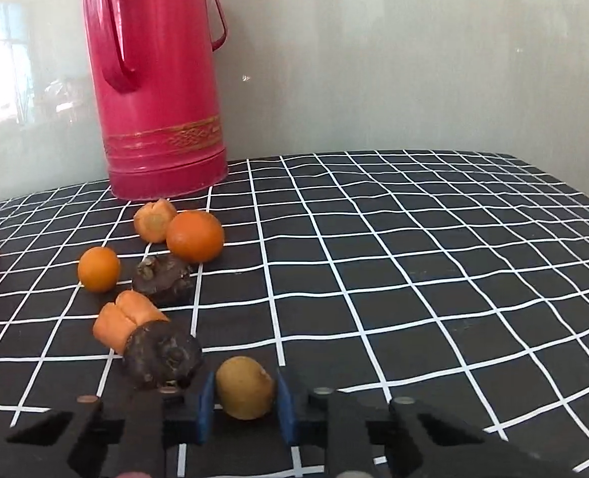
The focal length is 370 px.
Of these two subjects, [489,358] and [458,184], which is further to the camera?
[458,184]

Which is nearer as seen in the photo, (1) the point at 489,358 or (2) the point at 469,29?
(1) the point at 489,358

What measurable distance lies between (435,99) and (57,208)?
0.57 meters

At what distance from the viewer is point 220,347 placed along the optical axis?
0.19 m

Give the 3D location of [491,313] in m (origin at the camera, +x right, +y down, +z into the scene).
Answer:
(0.123, 0.042, 0.206)

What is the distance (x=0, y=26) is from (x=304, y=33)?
0.46m

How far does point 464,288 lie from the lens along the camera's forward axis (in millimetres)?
231

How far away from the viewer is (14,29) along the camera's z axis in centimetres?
38.0

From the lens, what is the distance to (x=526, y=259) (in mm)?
264

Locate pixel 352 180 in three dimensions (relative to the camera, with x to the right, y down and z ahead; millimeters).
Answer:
(67, -67, 423)

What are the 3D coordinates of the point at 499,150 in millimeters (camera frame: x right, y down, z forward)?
(373, -169, 596)

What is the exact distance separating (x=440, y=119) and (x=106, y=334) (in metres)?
0.57

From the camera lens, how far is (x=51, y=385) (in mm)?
155

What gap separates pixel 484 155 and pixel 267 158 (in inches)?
14.13

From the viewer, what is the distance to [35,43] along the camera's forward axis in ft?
1.31

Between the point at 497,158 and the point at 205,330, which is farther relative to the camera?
the point at 497,158

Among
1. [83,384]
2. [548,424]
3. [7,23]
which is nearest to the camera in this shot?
[548,424]

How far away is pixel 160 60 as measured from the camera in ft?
1.10

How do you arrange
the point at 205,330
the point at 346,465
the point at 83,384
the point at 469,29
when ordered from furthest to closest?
the point at 469,29 > the point at 205,330 > the point at 83,384 > the point at 346,465

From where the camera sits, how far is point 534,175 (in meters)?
0.48

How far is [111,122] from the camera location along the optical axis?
14.28 inches

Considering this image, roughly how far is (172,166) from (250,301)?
224 millimetres

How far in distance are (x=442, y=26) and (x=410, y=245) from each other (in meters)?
0.43
